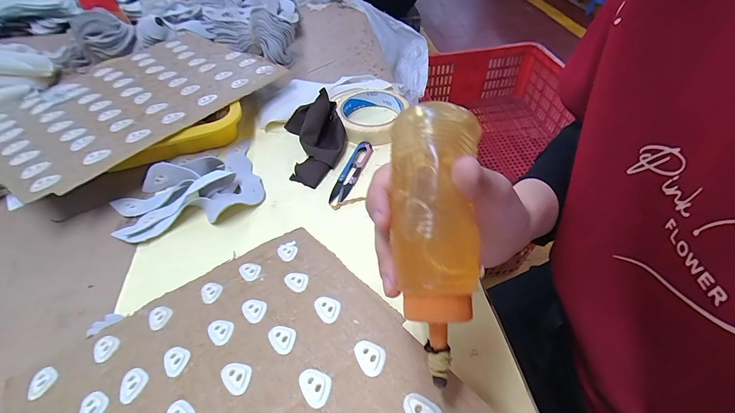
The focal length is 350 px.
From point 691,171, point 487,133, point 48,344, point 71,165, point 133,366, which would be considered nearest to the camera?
point 691,171

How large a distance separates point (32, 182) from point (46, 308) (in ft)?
0.429

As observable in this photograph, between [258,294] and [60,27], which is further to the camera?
[60,27]

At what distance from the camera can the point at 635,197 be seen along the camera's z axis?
0.800 ft

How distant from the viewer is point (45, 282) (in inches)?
12.79

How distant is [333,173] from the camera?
404mm

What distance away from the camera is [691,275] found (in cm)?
20.6

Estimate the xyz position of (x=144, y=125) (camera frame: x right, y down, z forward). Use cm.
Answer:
(-25.9, -9.3, 40.3)

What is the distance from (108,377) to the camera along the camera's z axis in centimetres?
24.1

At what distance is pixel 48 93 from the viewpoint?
451mm

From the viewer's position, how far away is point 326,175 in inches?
15.85

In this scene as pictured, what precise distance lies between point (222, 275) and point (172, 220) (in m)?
0.102

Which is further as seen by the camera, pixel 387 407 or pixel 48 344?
pixel 48 344

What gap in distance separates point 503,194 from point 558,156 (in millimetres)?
178

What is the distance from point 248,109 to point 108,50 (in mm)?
294

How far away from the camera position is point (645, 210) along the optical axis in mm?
238

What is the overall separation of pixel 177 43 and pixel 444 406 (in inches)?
24.87

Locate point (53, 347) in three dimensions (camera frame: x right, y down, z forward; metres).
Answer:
(-0.247, 0.111, 0.273)

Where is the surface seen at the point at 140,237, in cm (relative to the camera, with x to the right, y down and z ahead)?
(-22.6, 3.1, 34.7)

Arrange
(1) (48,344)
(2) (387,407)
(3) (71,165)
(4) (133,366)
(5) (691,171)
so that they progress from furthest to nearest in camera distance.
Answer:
(3) (71,165) → (1) (48,344) → (4) (133,366) → (5) (691,171) → (2) (387,407)

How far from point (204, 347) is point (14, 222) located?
0.997 ft

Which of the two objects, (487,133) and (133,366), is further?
(487,133)

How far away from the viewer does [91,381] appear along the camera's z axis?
24.0 centimetres
